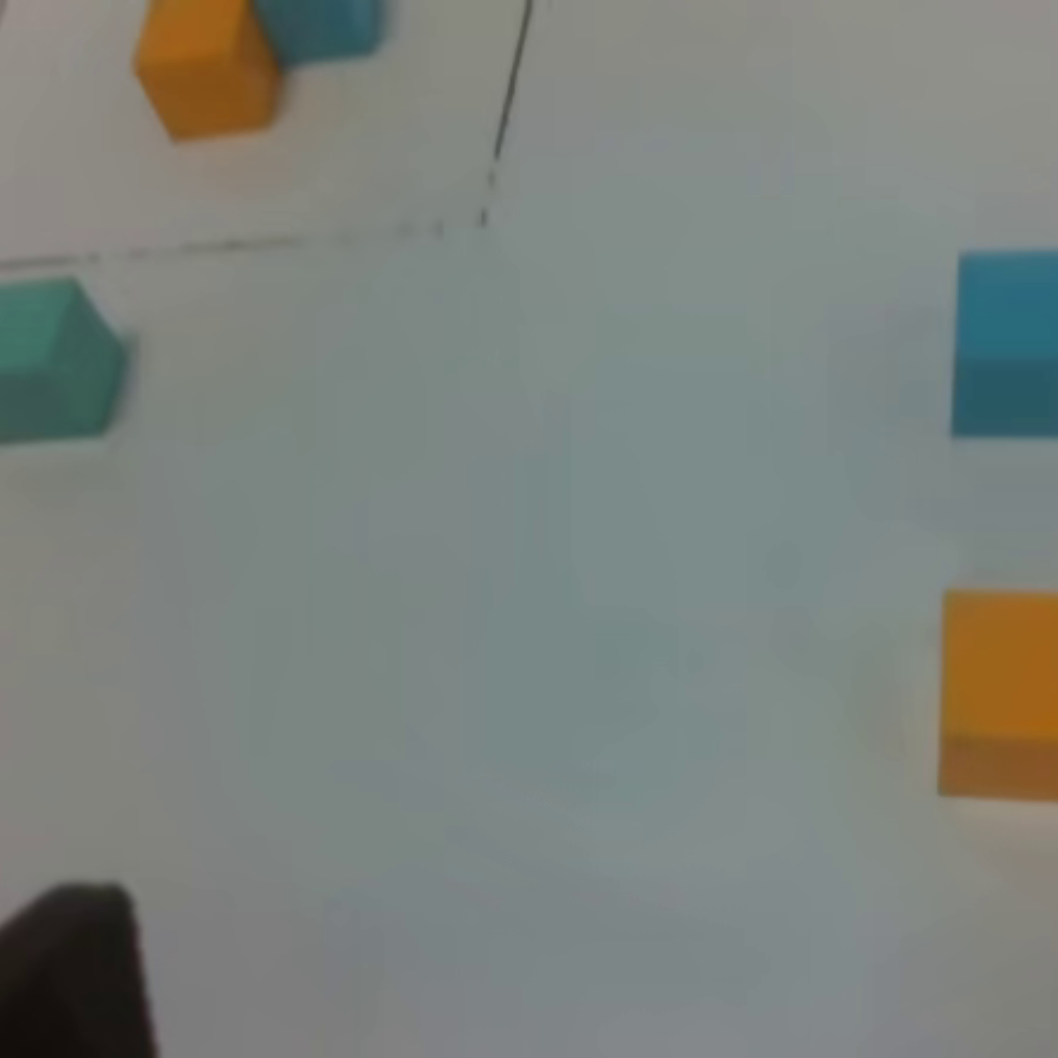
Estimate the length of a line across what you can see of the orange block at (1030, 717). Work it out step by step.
Real size: about 5.1 cm
Endpoints: (1028, 801), (1035, 595)
Size in pixels = sqrt((1035 - 1028)^2 + (801 - 595)^2) = 206 px
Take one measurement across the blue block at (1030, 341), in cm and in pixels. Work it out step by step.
Real size: about 5.2 cm
Endpoints: (1028, 434), (1033, 252)
Size in pixels = sqrt((1033 - 1028)^2 + (434 - 252)^2) = 182 px
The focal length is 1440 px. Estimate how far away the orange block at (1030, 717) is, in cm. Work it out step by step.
Depth = focal length * real size / size in pixels = 1440 * 5.1 / 206 = 35.7 cm
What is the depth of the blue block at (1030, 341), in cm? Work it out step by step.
Depth = focal length * real size / size in pixels = 1440 * 5.2 / 182 = 41.1 cm
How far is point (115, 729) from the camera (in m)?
0.42
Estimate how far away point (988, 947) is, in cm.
34.6
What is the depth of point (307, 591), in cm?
43.7
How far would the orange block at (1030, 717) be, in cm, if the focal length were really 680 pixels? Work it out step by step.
Depth = focal length * real size / size in pixels = 680 * 5.1 / 206 = 16.8 cm
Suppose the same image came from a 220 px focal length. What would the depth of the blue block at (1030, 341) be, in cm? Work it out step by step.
Depth = focal length * real size / size in pixels = 220 * 5.2 / 182 = 6.3 cm
